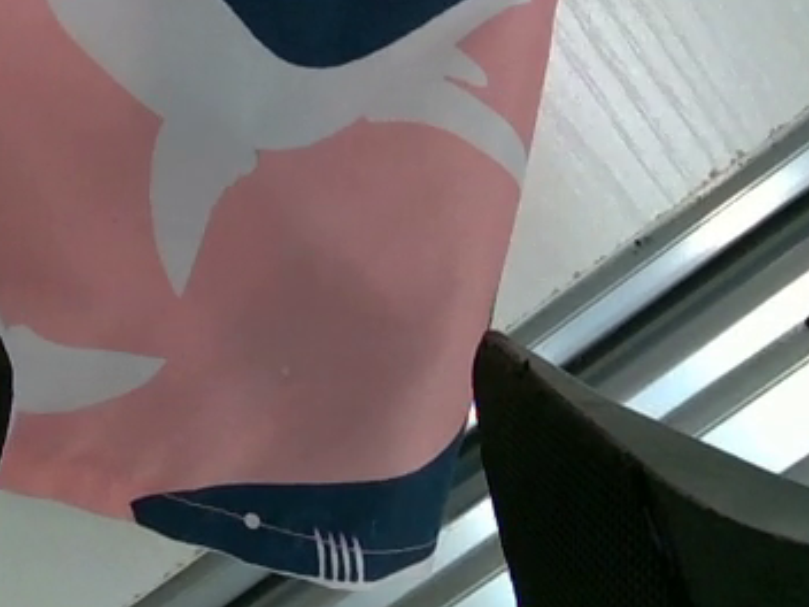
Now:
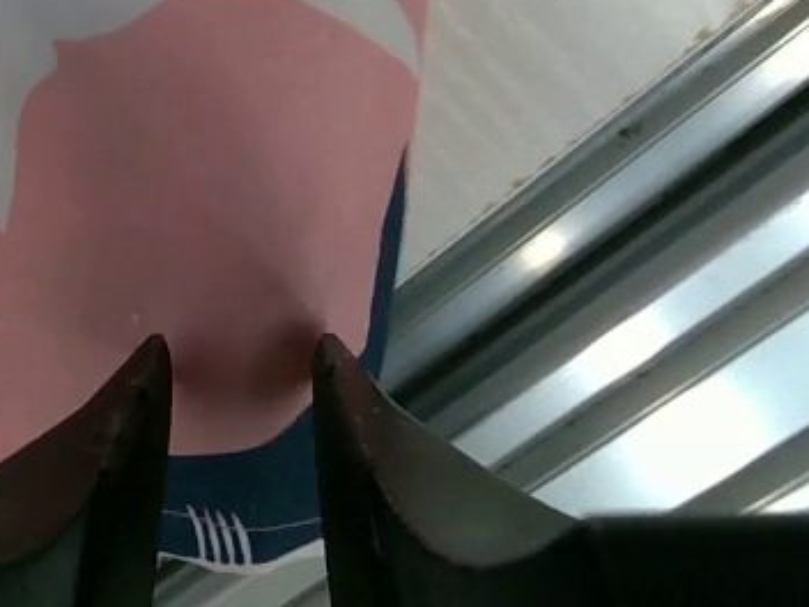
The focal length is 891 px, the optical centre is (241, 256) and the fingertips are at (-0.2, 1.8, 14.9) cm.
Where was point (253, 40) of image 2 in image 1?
[415, 161]
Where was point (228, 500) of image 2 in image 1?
[353, 524]
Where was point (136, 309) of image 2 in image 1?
[287, 364]
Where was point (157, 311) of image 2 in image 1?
[305, 366]
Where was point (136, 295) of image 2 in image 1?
[289, 353]
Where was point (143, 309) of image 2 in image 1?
[293, 364]
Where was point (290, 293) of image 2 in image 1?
[422, 354]
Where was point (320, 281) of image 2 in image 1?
[447, 346]
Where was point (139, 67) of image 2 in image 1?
[321, 174]
